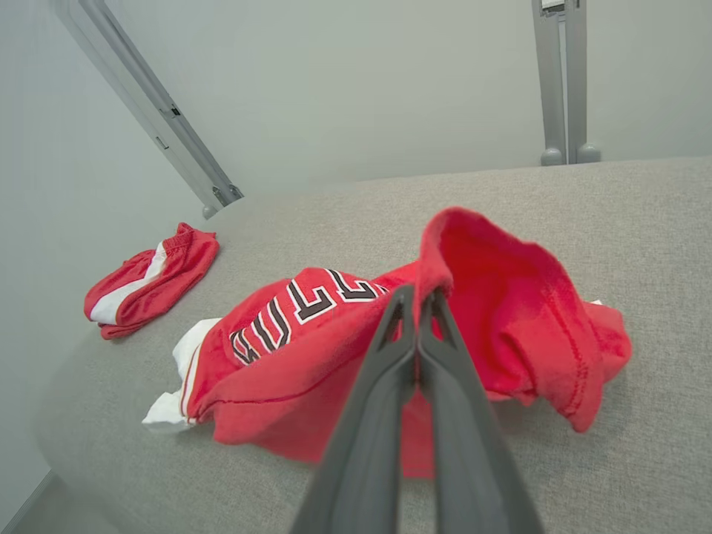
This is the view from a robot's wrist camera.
Query: The spot at pixel (691, 424) — depth? Use cm. Format: JSON
Result: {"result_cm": 18.1}
Query: What is the distance between the spot at pixel (471, 396) and the spot at pixel (368, 251), measured point to point? Use cm. Format: JSON
Result: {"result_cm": 35.3}
Query: Judging by depth only, is the spot at pixel (368, 251) nearer to the viewer than the spot at pixel (625, 489)? Format: JSON
Result: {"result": false}
